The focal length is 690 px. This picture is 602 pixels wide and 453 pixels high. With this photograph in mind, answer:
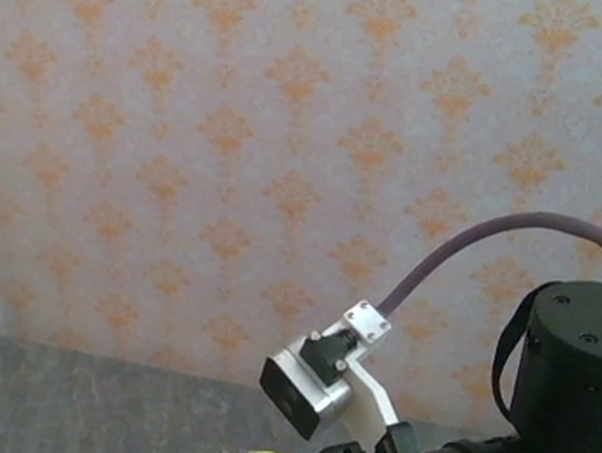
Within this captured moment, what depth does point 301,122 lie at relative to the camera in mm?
673

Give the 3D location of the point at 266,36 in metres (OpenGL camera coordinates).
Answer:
(-0.033, 0.175, -0.643)

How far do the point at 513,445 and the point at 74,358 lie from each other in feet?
1.98

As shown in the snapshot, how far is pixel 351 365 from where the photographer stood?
1.084 feet

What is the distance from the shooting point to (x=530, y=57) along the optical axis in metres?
0.61

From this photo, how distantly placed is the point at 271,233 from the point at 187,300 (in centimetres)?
14.2

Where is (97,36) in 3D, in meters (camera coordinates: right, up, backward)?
(-0.203, 0.190, -0.676)

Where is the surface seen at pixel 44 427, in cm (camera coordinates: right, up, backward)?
(-26.7, -21.0, -69.2)

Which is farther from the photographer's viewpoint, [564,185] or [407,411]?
[407,411]

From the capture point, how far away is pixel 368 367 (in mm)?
783

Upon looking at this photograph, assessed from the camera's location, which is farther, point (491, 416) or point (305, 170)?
point (491, 416)

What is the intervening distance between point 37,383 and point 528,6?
0.62m

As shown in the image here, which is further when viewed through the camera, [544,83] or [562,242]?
[562,242]

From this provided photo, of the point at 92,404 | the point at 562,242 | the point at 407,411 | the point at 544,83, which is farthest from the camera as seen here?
the point at 407,411

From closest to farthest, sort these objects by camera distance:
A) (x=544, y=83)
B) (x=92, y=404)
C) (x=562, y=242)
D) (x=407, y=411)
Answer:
(x=544, y=83) < (x=562, y=242) < (x=92, y=404) < (x=407, y=411)

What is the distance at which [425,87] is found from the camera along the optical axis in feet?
2.08

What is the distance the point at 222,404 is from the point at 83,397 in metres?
0.15

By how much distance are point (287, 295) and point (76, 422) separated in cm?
26.3

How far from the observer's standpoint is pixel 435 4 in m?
0.60

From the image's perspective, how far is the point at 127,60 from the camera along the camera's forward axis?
682 millimetres

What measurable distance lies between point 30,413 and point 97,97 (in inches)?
13.51

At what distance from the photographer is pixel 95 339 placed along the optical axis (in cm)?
85.8

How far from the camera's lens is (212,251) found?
0.76 metres
